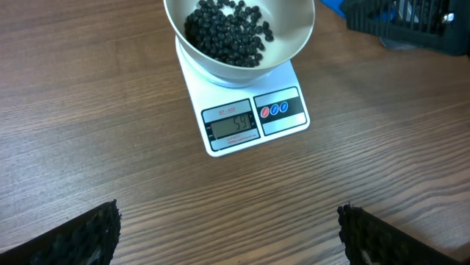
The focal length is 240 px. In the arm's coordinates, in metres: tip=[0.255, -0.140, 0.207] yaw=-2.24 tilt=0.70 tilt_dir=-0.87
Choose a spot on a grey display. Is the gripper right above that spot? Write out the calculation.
Grey display: pixel (232, 126)
Going straight down, the gripper lands at: (207, 197)
Offset right in the picture ≈ 0.029 m
Offset up in the picture ≈ 0.091 m
Picture right, in the arm's axes = (cos(yaw), sin(yaw)) = (cos(-2.24), sin(-2.24)) = (-0.620, -0.784)
Picture up, in the arm's axes = (-sin(yaw), cos(yaw)) = (0.784, -0.620)
Move = offset right × picture right + offset up × picture up = 0.029 × (-0.620, -0.784) + 0.091 × (0.784, -0.620) = (0.053, -0.079) m
Goal = tip + move = (0.255, -0.140) + (0.053, -0.079) = (0.308, -0.219) m
Distance to move = √(0.053² + (-0.079)²) = 0.095 m
Lined up (within 0.02 m)? 0.095 ≥ 0.02, so no
